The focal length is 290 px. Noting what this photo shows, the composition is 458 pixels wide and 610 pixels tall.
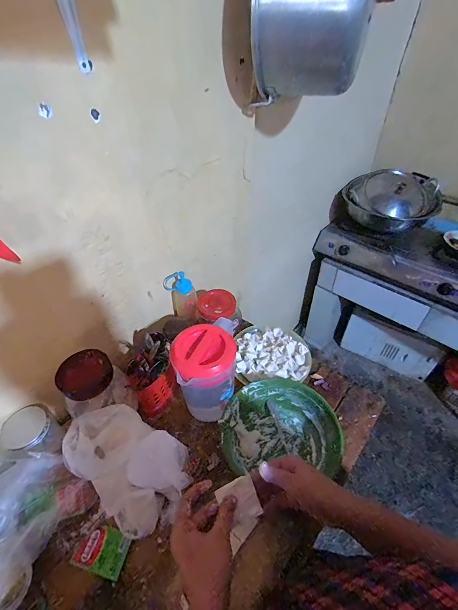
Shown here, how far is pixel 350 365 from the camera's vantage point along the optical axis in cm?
178.4

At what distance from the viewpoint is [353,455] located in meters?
0.648

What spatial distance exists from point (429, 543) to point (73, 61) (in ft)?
3.341

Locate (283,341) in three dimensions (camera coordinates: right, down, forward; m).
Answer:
(0.150, 0.102, 0.818)

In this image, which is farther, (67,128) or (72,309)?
(72,309)

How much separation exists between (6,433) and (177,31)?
33.67 inches

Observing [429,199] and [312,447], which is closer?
[312,447]

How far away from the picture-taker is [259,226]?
1.625 metres

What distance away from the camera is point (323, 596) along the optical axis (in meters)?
0.271

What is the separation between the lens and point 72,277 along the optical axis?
1.949 feet

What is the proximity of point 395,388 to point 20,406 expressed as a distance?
5.669 ft

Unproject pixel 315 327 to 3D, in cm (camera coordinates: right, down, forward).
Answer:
(54.4, 14.0, 185.4)

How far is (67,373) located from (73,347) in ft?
0.352

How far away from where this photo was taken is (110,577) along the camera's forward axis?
0.515m

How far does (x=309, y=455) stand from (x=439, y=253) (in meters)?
1.035

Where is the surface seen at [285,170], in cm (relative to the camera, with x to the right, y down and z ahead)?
(27.7, -65.4, 143.2)

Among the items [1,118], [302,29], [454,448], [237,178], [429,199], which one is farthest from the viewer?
[454,448]

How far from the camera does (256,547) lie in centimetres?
36.9

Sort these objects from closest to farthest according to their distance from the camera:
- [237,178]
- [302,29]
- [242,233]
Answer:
[302,29] → [237,178] → [242,233]

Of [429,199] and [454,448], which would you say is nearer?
[429,199]

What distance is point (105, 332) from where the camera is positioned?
719 millimetres

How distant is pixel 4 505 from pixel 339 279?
1.405 meters

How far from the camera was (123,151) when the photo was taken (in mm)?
546
